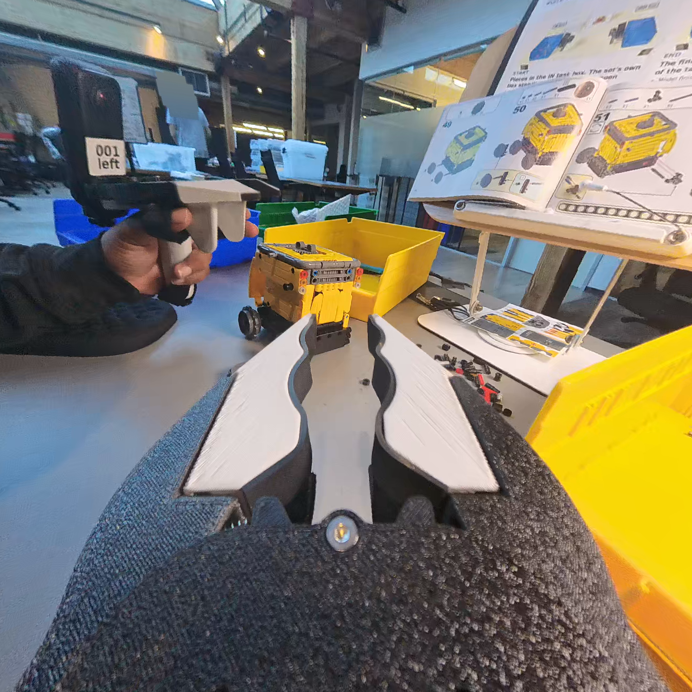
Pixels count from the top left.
Need depth of the black wheel located at <249, 322> from the camera. Round it. Answer in a sentence.
Answer:
The range from the camera to the black wheel located at <249, 322> is 34 cm.
Is the spot at <606, 234> out past 50 cm from the camera? Reply YES or NO.
Answer:
NO.
How far away does the spot at <376, 409> sit from the point where this was shot? Round it. Answer in a sentence.
Answer:
In this image, the depth of the spot at <376, 409> is roughly 27 cm.
At what distance from the camera does the sticker sheet located at <524, 329> appear? Round it. Answer in a sentence.
Answer:
The sticker sheet located at <524, 329> appears at a camera distance of 43 cm.
In three-dimensional space, how far apart are the sticker sheet located at <524, 329> and the black wheel located at <249, 322>? Round it. Answer in a sentence.
Answer:
As the crow flies, the sticker sheet located at <524, 329> to the black wheel located at <249, 322> is 39 cm.
